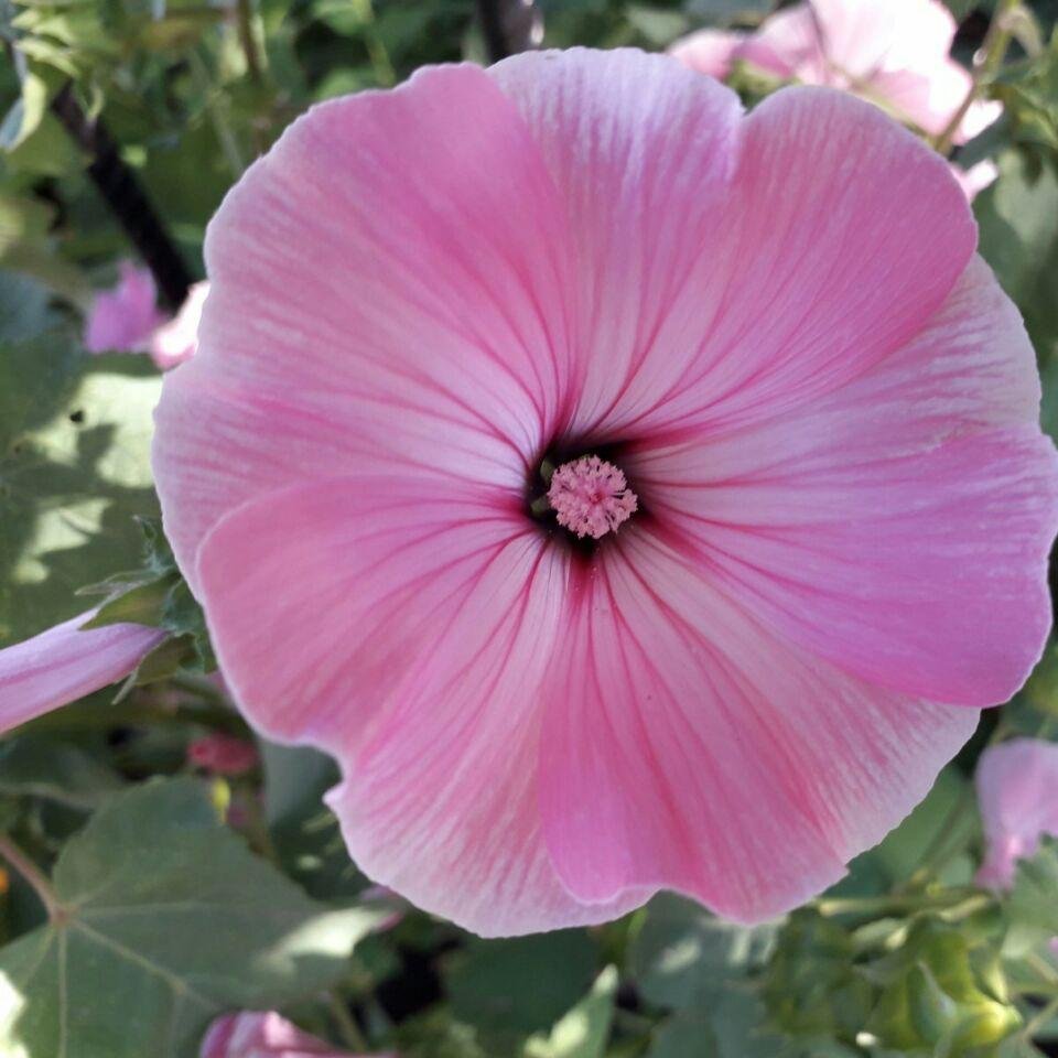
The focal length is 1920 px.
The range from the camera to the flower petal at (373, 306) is sixteen centimetres.
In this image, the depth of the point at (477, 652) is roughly seventeen centimetres.
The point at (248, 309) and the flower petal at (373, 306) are one centimetre apart.
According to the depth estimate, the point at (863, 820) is seventeen centimetres from the camera.
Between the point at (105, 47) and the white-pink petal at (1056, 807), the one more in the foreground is the point at (105, 47).
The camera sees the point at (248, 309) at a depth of fifteen centimetres.
